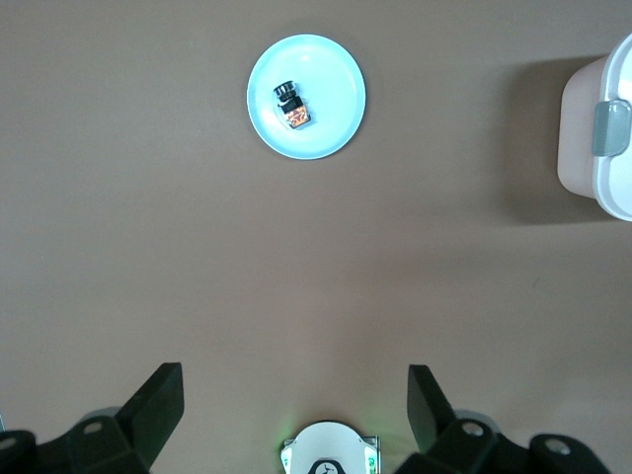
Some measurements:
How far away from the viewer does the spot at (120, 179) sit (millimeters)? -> I'd estimate 651 millimeters.
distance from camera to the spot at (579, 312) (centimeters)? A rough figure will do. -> Roughly 68 centimeters.
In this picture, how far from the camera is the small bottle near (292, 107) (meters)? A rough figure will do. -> Its depth is about 0.59 meters.
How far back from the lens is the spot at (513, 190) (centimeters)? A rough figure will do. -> It's 63 centimeters away.
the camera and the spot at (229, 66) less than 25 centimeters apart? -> no
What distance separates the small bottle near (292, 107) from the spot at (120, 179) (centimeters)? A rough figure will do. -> I get 32 centimeters.
